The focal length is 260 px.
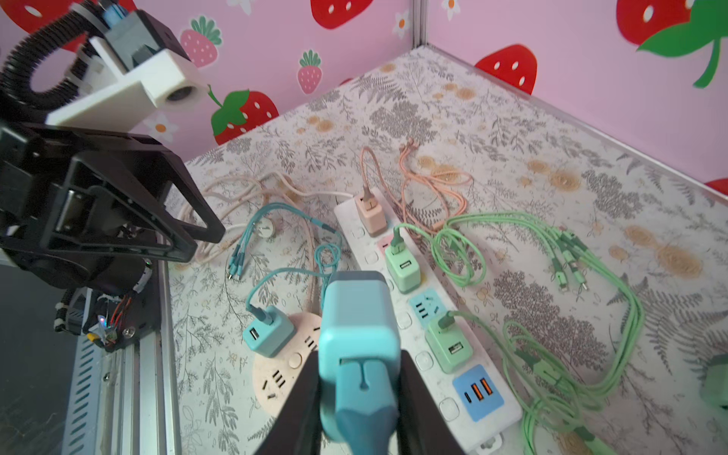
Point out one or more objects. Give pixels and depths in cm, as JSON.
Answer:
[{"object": "white power strip", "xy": [488, 417], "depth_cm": 22.9}, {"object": "free blue socket", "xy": [423, 305], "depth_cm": 29.1}]

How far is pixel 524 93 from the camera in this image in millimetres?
526

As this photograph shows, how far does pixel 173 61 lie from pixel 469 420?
0.349 metres

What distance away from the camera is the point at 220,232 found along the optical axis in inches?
8.99

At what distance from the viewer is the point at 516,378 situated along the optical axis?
0.873ft

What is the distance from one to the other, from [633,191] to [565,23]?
11.07 inches

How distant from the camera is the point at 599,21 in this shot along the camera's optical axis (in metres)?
0.386

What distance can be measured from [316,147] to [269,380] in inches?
15.42

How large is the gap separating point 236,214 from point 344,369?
0.448 m

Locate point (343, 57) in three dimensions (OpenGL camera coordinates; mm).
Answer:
(-42, 399, -661)

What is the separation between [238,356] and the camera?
1.070 ft

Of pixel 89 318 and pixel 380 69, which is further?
pixel 380 69

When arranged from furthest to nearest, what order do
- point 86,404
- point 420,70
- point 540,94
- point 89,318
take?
point 420,70 → point 540,94 → point 89,318 → point 86,404

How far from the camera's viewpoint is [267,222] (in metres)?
0.399

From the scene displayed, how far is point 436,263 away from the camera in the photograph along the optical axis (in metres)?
0.348

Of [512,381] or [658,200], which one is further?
[658,200]

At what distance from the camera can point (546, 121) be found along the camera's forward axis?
0.455 m

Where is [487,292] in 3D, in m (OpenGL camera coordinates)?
(0.159, -0.082, -0.317)
